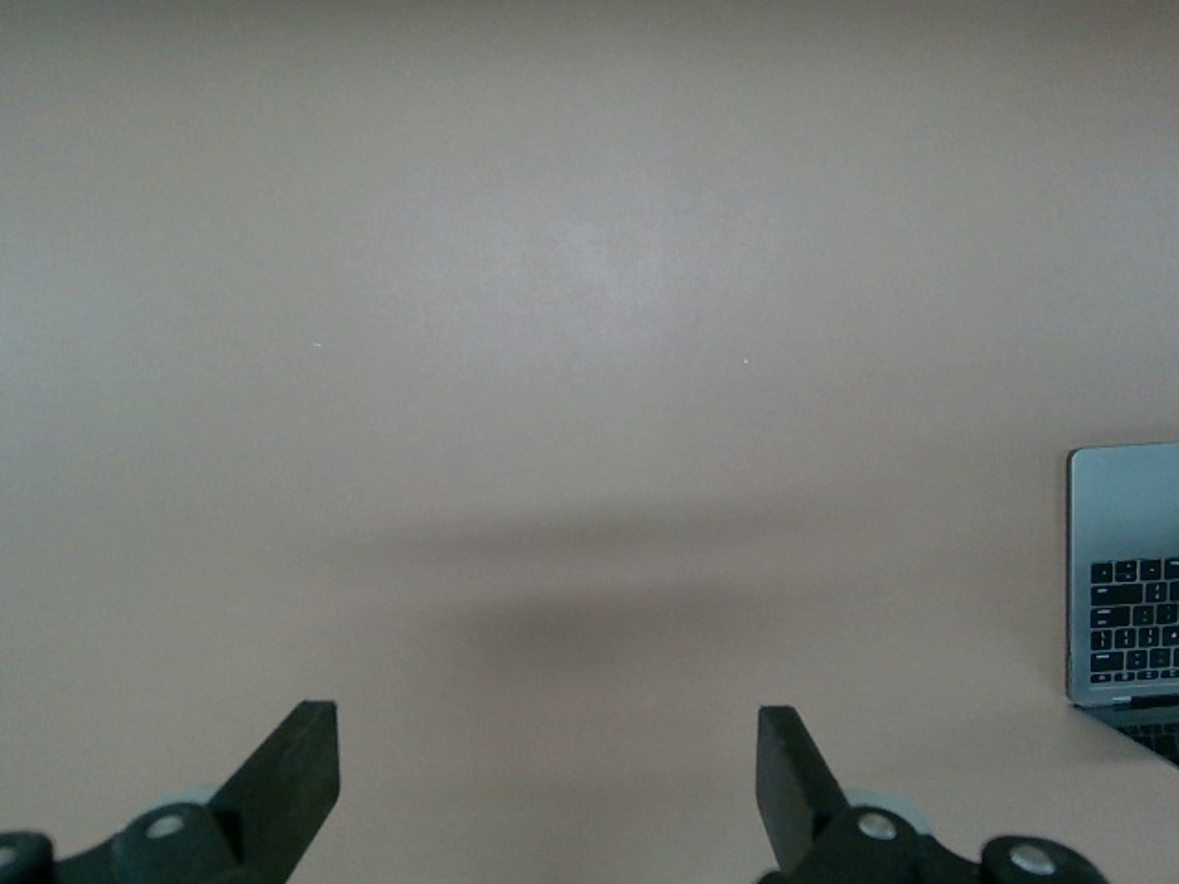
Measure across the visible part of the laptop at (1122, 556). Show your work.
Physical size ~ 23.4 cm
Edge pixels: (1122, 446), (1122, 732)
Apparent size = 732 - 446 = 286 px
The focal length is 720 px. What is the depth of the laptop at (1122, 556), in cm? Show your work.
Distance = focal length * physical size / apparent size = 720 * 23.4 / 286 = 58.9 cm
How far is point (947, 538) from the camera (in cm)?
56.4
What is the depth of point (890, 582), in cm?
56.7
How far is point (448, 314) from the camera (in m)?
0.545
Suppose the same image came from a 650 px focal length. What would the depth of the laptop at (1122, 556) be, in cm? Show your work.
Distance = focal length * physical size / apparent size = 650 * 23.4 / 286 = 53.2 cm
